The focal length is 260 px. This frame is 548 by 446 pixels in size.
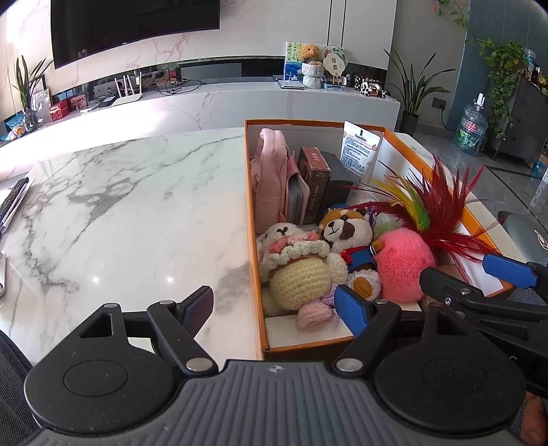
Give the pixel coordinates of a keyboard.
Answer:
(13,200)

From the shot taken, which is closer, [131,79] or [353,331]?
[353,331]

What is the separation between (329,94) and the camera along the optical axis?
1374 mm

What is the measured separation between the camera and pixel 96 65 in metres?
1.146

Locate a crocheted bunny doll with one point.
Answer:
[298, 271]

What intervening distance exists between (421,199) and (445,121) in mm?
2308

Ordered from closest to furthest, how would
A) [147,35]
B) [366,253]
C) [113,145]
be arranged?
[366,253], [113,145], [147,35]

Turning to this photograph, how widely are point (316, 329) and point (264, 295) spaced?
54mm

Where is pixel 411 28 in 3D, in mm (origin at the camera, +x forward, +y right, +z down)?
(1244, 1002, -1481)

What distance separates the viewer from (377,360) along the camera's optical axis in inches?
2.48

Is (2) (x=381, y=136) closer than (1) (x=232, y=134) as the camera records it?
Yes

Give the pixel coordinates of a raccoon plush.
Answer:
(346,233)

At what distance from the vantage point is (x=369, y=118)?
150.3 centimetres

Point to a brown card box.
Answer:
[312,181]

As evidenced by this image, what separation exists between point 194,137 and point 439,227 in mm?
528

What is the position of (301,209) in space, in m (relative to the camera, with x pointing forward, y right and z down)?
(0.291, 0.030, -0.023)

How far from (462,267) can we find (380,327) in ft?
0.629

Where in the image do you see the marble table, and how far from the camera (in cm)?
(136, 206), 36.3 cm

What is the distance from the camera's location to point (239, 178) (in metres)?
0.423

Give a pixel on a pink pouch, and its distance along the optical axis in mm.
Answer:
[269, 178], 268 mm

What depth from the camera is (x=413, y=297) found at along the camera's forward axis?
21.1cm

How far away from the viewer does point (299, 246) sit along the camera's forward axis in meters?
0.200

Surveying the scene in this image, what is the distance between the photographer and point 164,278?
270 mm
